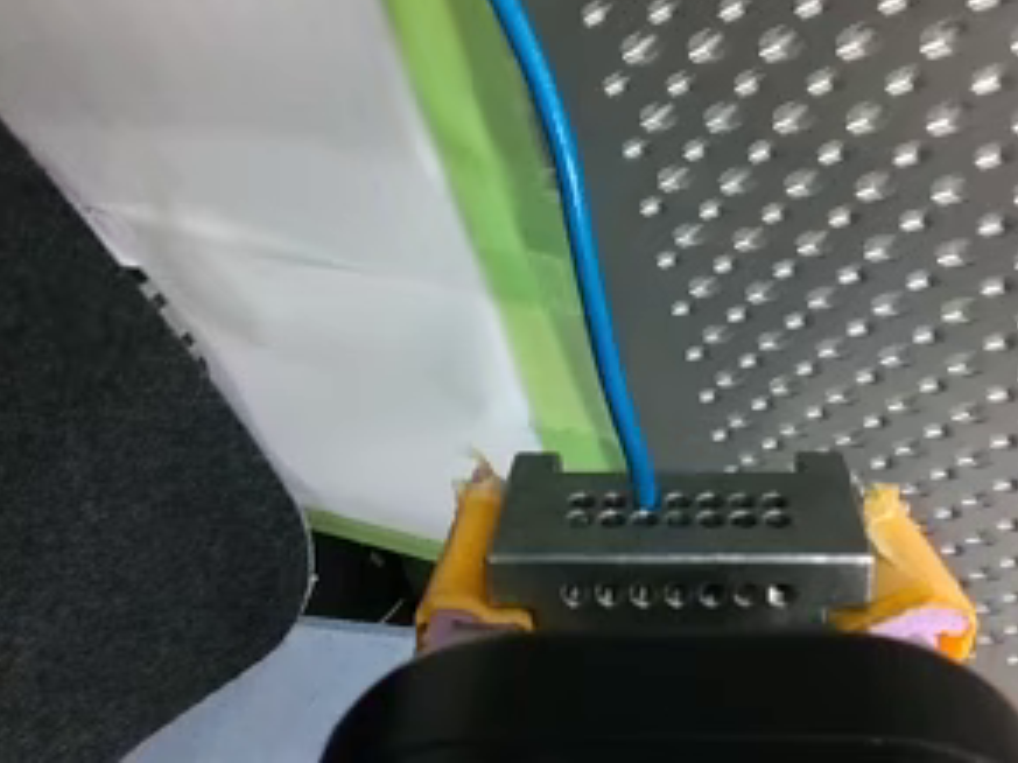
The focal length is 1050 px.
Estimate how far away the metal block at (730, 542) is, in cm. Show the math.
Actual size ≈ 4.0 cm
Edge pixels: (495, 542), (865, 542)
Apparent size = 865 - 495 = 370 px
Distance from the camera = focal length · actual size / apparent size = 1050 · 4.0 / 370 = 11.4 cm
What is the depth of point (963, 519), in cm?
35.5
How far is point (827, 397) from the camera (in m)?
0.342
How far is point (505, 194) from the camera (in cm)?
34.0
